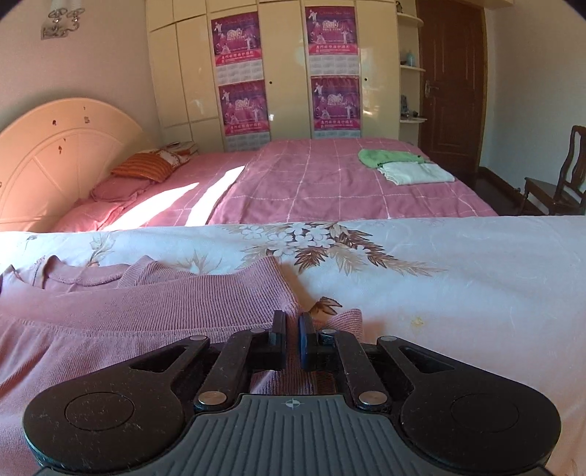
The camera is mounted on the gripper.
Seen from the camera, the spot at (432, 41) lies further off than the spot at (443, 267) by about 161.0 cm.
In this photo, of the spot at (122, 96) and the spot at (342, 258), the one closer to the camera is the spot at (342, 258).
The estimated depth of the spot at (241, 201) from the camera is 87.5 cm.
